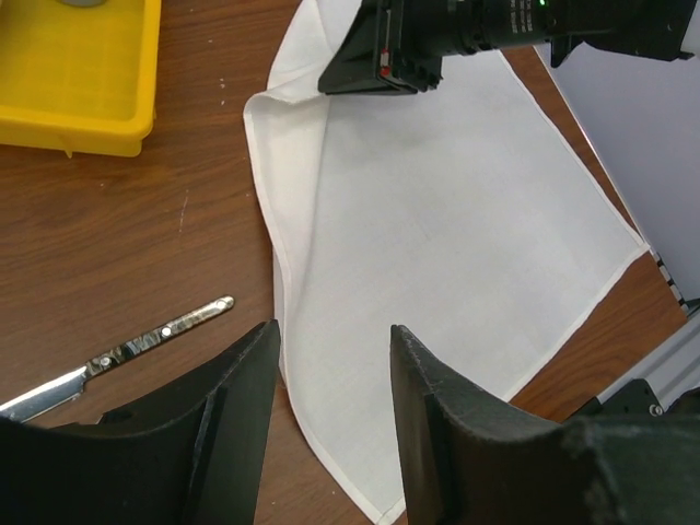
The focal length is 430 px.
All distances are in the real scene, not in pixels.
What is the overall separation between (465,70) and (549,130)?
13.8cm

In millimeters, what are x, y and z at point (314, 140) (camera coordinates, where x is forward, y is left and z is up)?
(432, 43, 127)

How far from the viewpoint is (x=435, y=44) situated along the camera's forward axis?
12.55 inches

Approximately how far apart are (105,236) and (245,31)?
0.845ft

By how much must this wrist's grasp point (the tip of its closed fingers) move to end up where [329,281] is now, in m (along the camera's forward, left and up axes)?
(0.248, 0.017, 0.010)

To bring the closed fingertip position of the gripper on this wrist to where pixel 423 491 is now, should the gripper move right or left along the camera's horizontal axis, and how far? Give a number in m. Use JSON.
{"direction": "right", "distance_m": 0.021}

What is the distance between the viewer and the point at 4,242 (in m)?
0.32

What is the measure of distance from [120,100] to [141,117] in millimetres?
84

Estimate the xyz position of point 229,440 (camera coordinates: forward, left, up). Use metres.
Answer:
(0.088, 0.026, -0.036)

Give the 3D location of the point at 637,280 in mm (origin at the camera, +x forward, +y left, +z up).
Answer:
(540, -358, -19)

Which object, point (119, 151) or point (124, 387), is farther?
point (119, 151)

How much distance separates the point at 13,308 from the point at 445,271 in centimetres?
36.9

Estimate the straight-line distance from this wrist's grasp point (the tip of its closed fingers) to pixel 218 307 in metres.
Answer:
0.23

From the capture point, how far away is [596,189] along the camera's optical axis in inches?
22.09

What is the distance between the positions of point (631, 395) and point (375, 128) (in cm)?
40.9

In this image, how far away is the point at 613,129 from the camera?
597 millimetres

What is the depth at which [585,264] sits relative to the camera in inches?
20.32

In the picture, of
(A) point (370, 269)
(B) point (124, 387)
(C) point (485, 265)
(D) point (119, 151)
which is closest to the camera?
(B) point (124, 387)

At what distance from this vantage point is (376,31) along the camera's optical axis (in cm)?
32.5

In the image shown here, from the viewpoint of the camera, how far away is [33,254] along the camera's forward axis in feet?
1.05

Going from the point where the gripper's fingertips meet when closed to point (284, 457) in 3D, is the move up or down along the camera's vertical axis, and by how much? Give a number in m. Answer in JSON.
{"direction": "down", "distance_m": 0.130}

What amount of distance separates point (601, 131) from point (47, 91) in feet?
2.18

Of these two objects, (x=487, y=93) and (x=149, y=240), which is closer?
(x=149, y=240)

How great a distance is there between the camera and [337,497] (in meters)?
0.35

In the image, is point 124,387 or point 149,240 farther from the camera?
point 149,240

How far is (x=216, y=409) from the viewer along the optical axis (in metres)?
0.08

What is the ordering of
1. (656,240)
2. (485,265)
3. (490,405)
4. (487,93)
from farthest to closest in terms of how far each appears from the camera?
(656,240)
(487,93)
(485,265)
(490,405)
